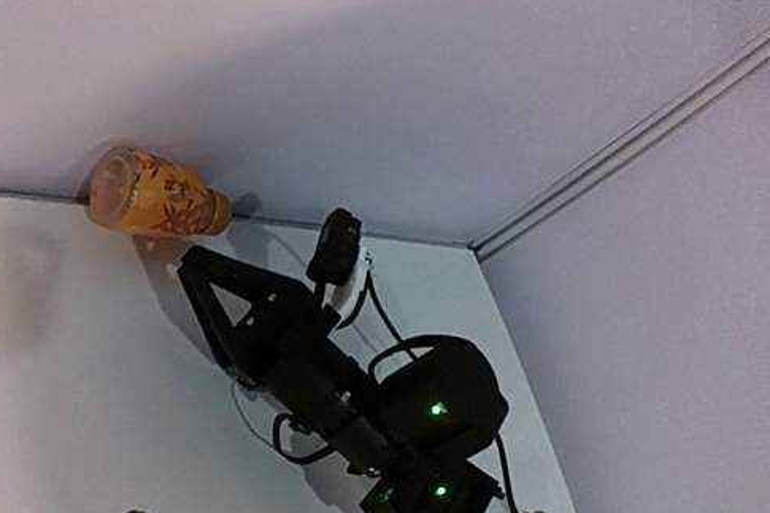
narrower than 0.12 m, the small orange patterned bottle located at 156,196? Yes.
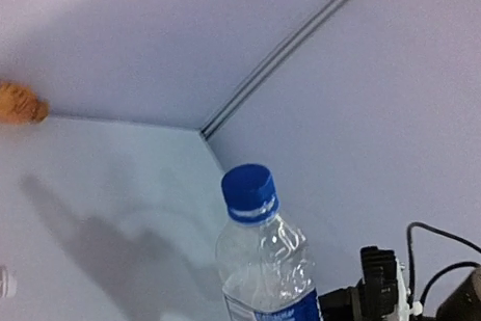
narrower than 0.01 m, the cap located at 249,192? No.
